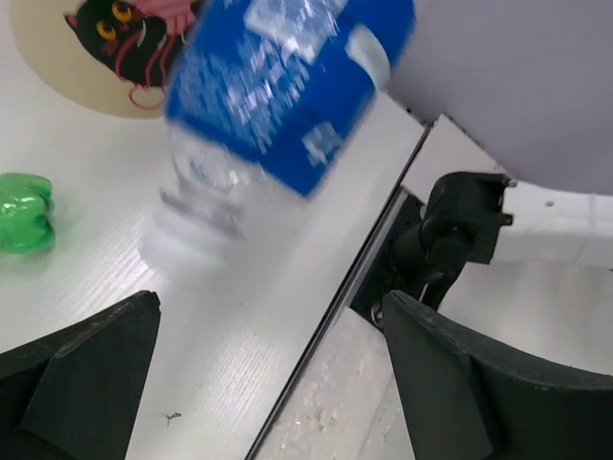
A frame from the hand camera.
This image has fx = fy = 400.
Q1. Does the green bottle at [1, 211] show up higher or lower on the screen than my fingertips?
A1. Higher

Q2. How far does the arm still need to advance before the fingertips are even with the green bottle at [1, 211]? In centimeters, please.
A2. 12.2 cm

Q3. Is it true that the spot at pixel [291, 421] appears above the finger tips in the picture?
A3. No

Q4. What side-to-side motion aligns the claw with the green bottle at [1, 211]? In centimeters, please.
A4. Left: 19.9 cm

